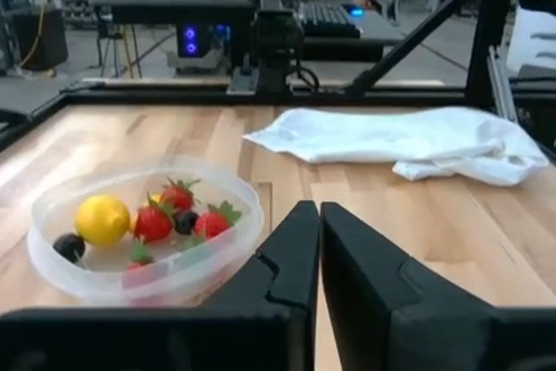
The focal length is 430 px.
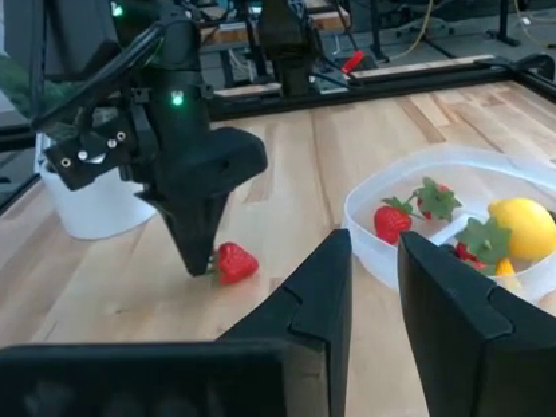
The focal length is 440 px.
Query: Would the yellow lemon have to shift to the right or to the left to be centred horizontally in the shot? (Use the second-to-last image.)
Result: Right
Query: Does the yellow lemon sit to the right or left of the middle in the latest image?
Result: Right
